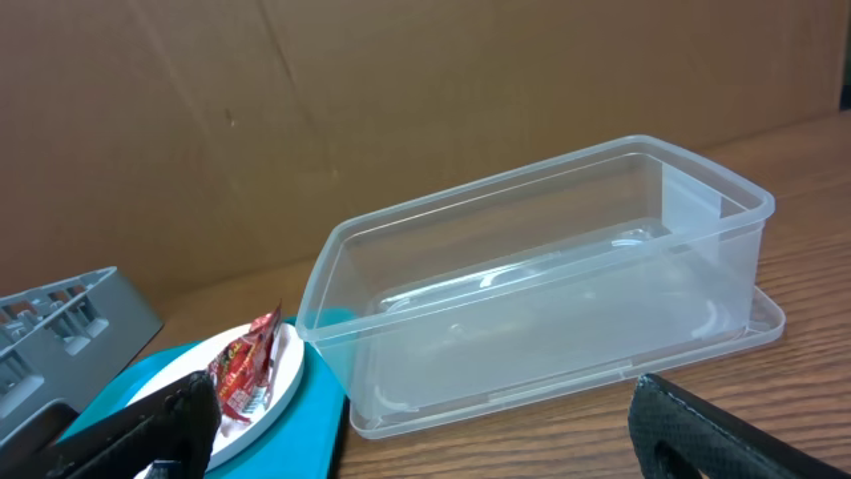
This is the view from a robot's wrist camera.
Prompt: What is the projected distance from the fingertips to the large white round plate at pixel (246, 433) along the approach direction? In cm, please. Answer in JSON.
Response: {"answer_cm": 16.9}

Prompt: The large white round plate at pixel (246, 433) sideways from the fingers: how far? In cm, please. Answer in JSON. Positive means right.
Response: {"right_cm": -13.8}

